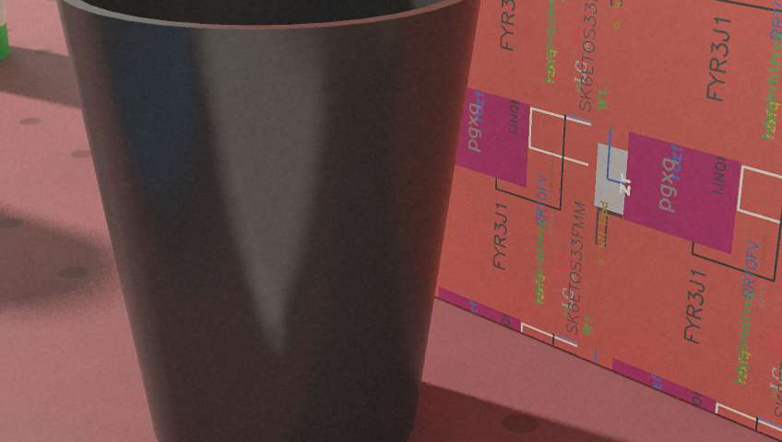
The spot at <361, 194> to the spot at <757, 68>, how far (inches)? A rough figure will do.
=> 4 inches
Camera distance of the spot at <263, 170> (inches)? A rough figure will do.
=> 10 inches
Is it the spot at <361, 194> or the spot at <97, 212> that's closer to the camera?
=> The spot at <361, 194>
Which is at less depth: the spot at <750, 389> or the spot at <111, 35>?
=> The spot at <111, 35>
